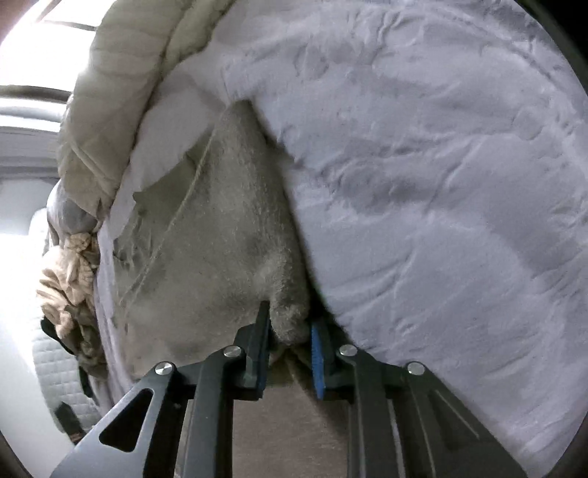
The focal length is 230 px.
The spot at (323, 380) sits 0.068 m from the camera.
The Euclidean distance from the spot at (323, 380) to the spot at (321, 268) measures 0.053 m.
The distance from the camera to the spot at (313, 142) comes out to 0.109 m.
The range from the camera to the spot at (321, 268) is 0.108 m.
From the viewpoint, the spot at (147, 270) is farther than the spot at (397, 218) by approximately 0.126 m.
